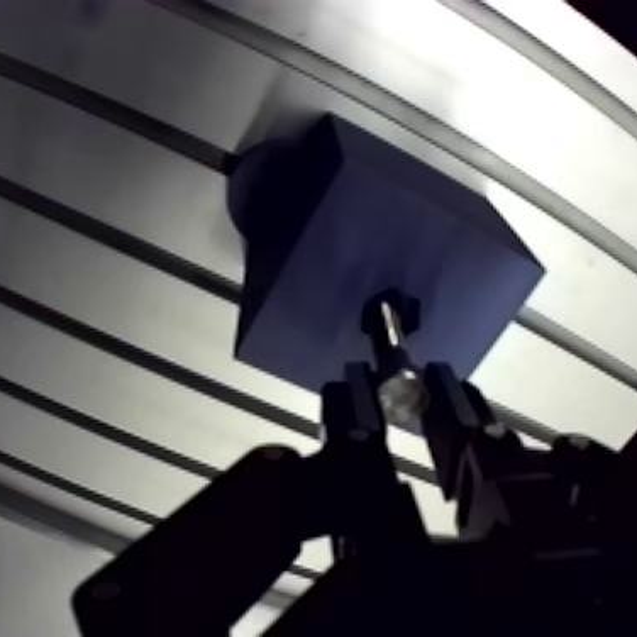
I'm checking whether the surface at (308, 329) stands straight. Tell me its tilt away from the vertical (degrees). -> 89
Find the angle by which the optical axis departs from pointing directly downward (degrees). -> 29
